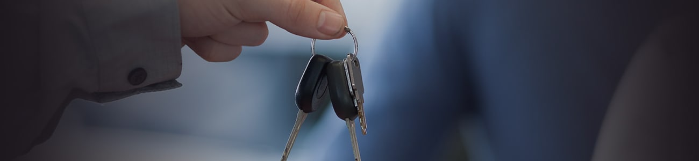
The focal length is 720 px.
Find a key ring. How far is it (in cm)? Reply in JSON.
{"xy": [348, 32], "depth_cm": 54.9}
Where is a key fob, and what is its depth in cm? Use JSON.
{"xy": [340, 90], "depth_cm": 51.2}
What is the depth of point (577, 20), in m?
0.51
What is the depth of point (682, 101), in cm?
44.9
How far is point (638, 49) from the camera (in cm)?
47.0
